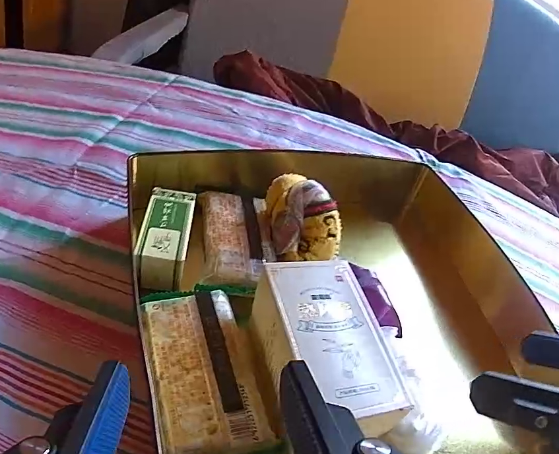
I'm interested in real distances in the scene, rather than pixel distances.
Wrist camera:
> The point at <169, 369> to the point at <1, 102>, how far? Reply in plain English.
0.410 m or so.
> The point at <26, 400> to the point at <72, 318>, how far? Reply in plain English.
0.061 m or so.
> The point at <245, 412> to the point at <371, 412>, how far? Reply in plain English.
0.060 m or so.
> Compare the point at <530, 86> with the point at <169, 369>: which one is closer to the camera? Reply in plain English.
the point at <169, 369>
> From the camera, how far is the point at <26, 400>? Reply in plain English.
0.168 m from the camera.
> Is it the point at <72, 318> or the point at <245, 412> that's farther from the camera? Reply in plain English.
My answer is the point at <72, 318>.
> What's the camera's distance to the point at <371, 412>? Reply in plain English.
The point at <371, 412> sits about 0.158 m away.
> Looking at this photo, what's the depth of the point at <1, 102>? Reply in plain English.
About 0.390 m from the camera.
